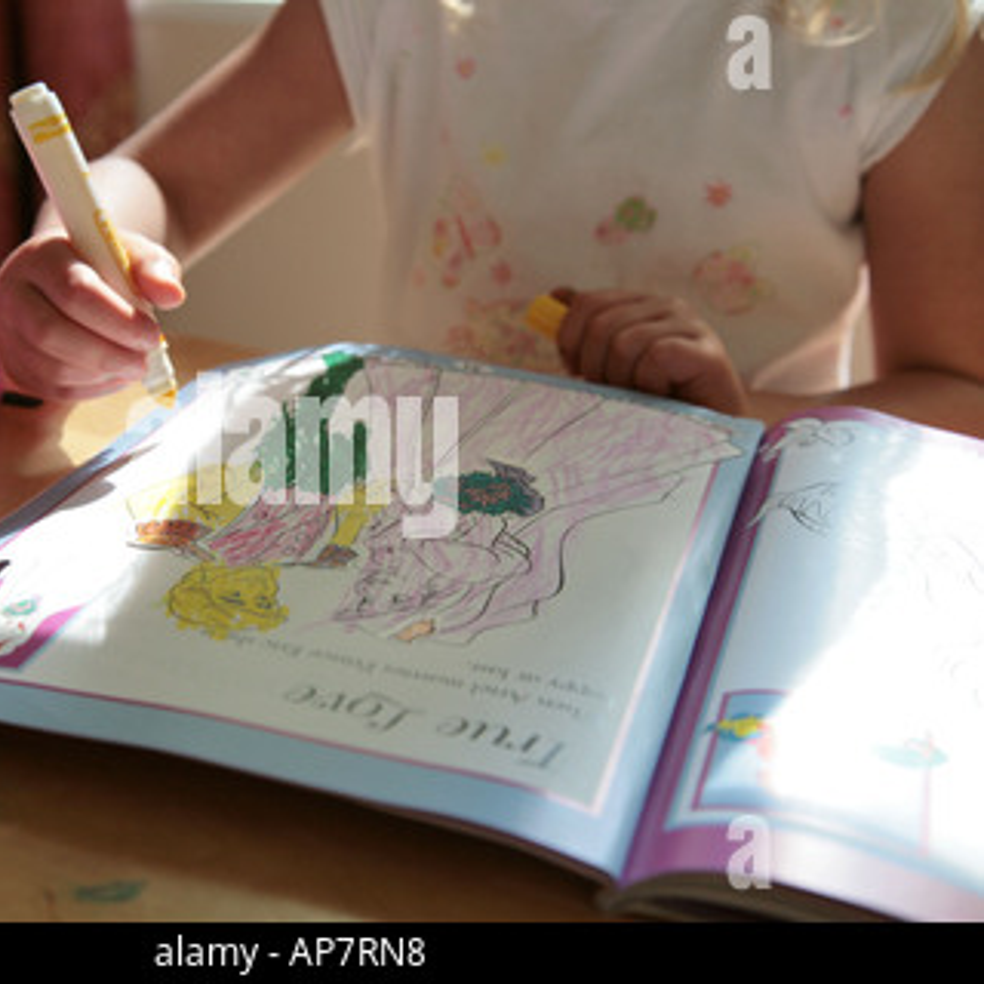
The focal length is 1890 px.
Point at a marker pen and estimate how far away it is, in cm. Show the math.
Location: (84, 210)
Endpoints: (26, 90), (173, 401)
Size in the image = √((173 − 26)² + (401 − 90)²) = 344 px
Real size ≈ 11.5 cm
Distance from the camera = focal length × real size / size in the image = 1890 × 11.5 / 344 = 63.2 cm
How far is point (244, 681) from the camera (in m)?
0.52
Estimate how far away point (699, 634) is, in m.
0.54
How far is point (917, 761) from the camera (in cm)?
48.9
